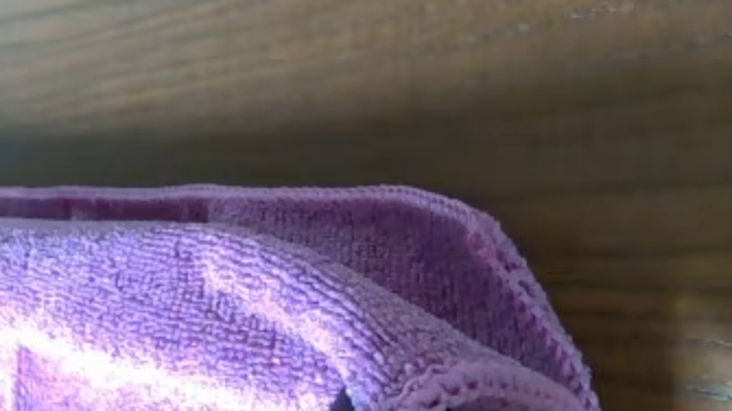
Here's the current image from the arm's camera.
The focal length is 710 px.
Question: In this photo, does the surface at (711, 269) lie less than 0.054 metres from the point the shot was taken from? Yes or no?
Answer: No

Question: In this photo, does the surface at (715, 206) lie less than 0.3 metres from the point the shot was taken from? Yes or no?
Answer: Yes

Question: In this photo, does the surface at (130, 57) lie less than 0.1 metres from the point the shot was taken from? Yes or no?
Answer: No

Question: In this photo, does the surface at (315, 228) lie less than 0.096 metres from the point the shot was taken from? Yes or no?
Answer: No

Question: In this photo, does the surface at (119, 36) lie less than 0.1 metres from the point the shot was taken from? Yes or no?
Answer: No

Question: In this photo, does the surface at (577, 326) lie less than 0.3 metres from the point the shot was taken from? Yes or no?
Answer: Yes

